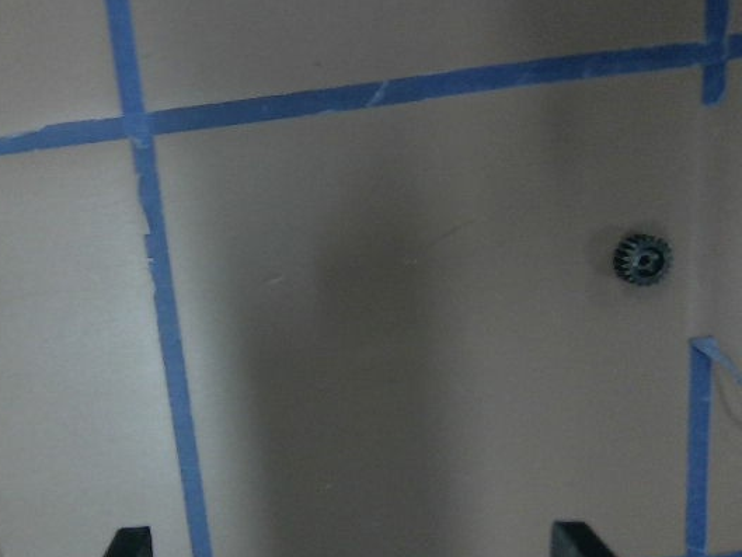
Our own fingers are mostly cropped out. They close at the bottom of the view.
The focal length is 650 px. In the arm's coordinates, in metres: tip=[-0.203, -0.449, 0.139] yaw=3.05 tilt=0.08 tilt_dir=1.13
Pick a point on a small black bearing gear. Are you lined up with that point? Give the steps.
Small black bearing gear: at (644, 256)
Going straight down, the gripper lands at: (334, 369)
Error right in the image ≈ 0.137 m
Error up in the image ≈ 0.052 m
Image right, in the arm's axes = (cos(yaw), sin(yaw)) = (cos(3.05), sin(3.05)) = (-0.996, 0.091)
Image up, in the arm's axes = (-sin(yaw), cos(yaw)) = (-0.091, -0.996)
Move = error right · image right + error up · image up = 0.137 · (-0.996, 0.091) + 0.052 · (-0.091, -0.996) = (-0.141, -0.039) m
New position = tip + move = (-0.203, -0.449) + (-0.141, -0.039) = (-0.344, -0.488) m
Length of the move = √((-0.141)² + (-0.039)²) = 0.146 m
Lined up (within 0.02 m)? 0.146 ≥ 0.02, so no
